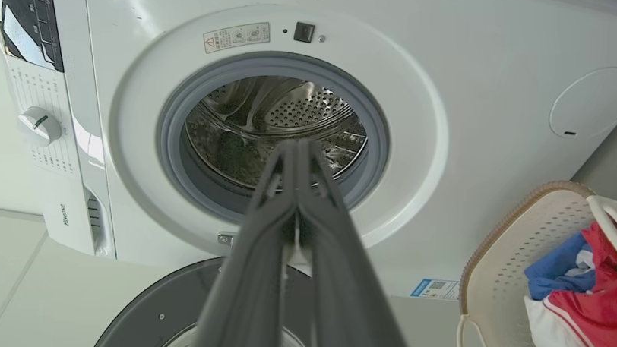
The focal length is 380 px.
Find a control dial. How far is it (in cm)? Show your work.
Location: (39, 125)
Endpoints: (27, 110), (51, 142)
Apparent size = √((51 - 27)² + (142 - 110)²) = 40 px
True size ≈ 5.3 cm
Distance from the camera = focal length · true size / apparent size = 380 · 5.3 / 40 = 50.4 cm
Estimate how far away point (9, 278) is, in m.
1.31
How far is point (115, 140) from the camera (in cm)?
53.5
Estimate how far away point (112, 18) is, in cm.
42.0
